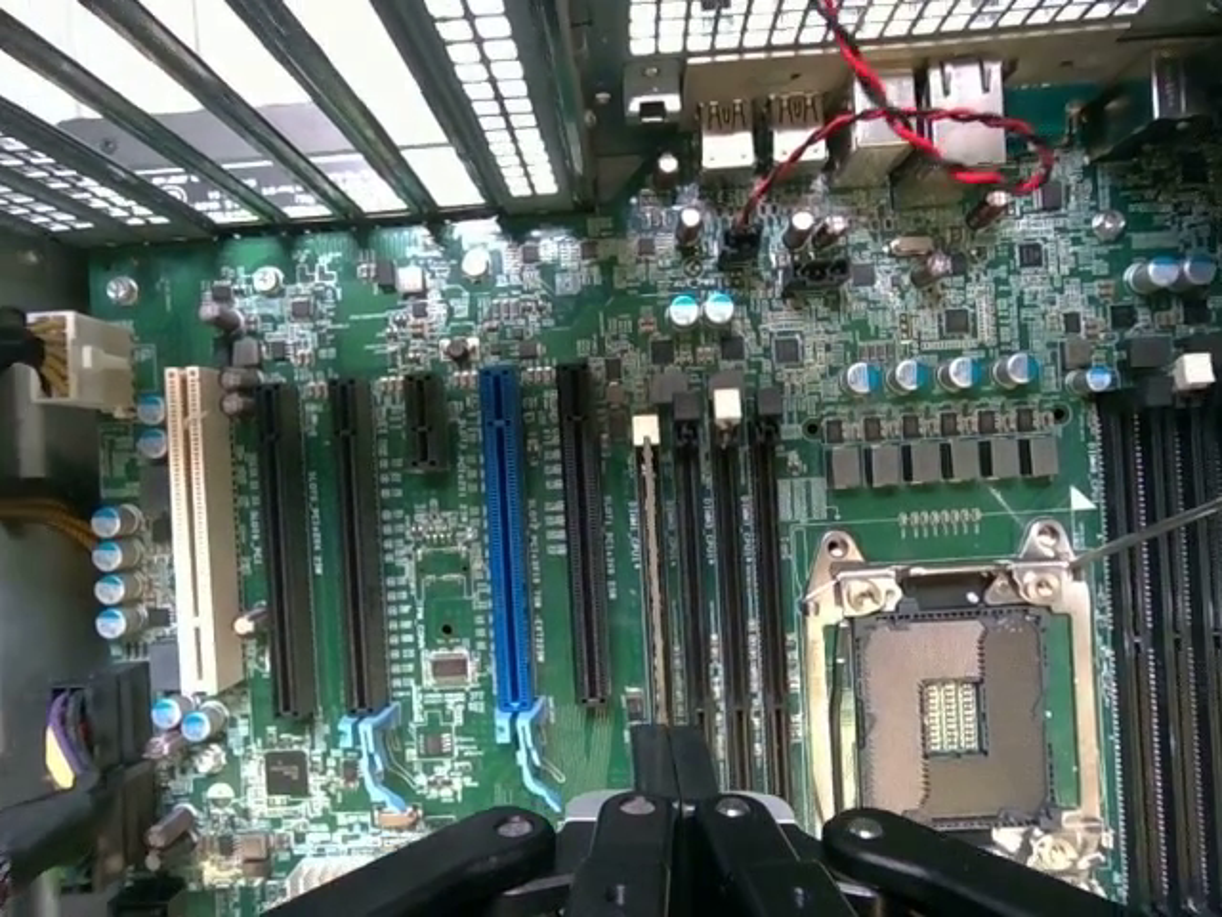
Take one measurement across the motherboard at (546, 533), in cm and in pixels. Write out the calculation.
Real span: about 27.6 cm
Endpoints: (108, 542), (1141, 521)
Span in pixels = sqrt((1141 - 108)^2 + (542 - 521)^2) = 1033 px
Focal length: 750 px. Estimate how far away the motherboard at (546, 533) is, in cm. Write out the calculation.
Depth = focal length * real span / span in pixels = 750 * 27.6 / 1033 = 20.0 cm
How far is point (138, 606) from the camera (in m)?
0.21
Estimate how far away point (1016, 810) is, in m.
0.20
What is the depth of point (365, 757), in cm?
19.2
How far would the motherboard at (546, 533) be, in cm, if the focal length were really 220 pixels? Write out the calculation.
Depth = focal length * real span / span in pixels = 220 * 27.6 / 1033 = 5.9 cm
